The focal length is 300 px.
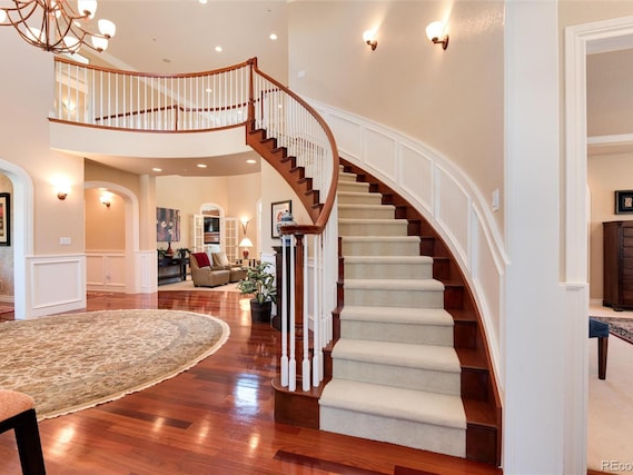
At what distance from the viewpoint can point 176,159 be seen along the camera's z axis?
17.5ft

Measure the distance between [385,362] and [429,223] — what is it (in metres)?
1.75

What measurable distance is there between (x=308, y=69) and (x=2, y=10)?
378 centimetres

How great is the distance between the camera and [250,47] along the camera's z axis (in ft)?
21.8

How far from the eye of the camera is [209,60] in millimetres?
7218

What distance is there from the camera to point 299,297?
1934 millimetres

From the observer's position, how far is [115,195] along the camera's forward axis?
7.15 m

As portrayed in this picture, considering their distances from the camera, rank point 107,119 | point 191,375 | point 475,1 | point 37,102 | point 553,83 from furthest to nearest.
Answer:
point 107,119, point 37,102, point 191,375, point 475,1, point 553,83

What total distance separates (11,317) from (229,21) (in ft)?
20.6

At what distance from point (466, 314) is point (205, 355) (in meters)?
2.45

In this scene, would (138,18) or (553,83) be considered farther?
(138,18)

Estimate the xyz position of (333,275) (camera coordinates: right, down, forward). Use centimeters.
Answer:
(13, 30, 232)

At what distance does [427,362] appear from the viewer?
1.80 m

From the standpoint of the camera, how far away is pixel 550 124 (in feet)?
4.53

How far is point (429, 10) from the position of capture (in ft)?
10.7

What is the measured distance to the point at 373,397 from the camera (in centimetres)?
176

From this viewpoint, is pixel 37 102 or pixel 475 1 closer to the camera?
pixel 475 1

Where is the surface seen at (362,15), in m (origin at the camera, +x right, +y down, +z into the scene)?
(0.70, -3.40, 4.55)

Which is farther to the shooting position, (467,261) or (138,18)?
(138,18)

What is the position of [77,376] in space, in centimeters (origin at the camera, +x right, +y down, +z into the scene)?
(-199, 116, 248)

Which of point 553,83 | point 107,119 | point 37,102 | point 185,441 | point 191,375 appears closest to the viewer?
point 553,83

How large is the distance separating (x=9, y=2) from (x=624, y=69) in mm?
7792

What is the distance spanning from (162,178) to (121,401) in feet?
26.7
